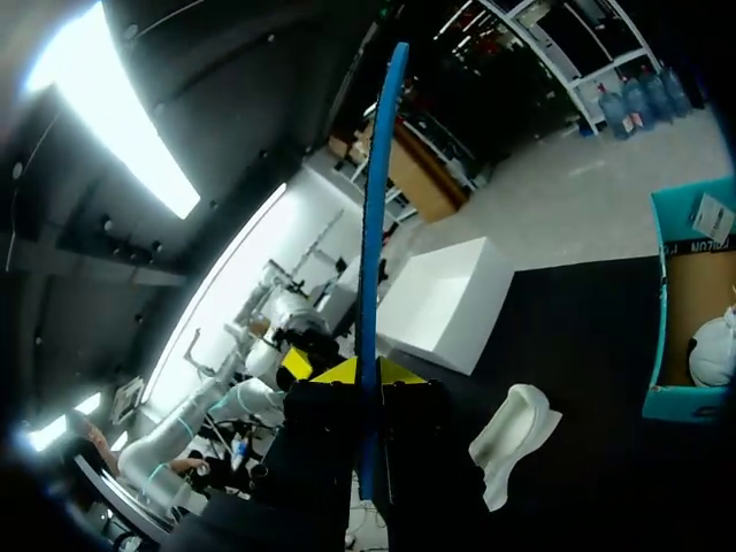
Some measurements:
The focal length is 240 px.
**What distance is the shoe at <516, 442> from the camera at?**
9.3 in

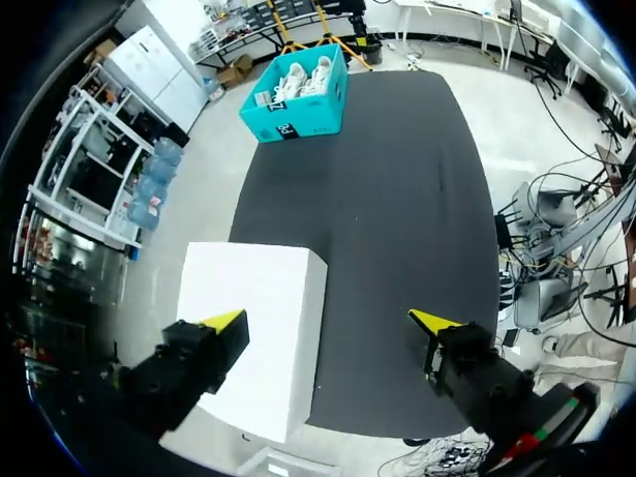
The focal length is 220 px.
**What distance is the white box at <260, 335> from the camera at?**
13.3 in

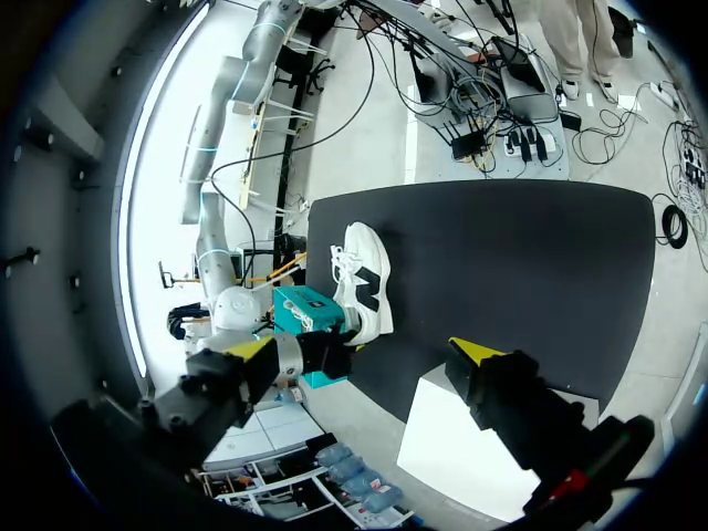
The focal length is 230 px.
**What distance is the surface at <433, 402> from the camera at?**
14.3 in

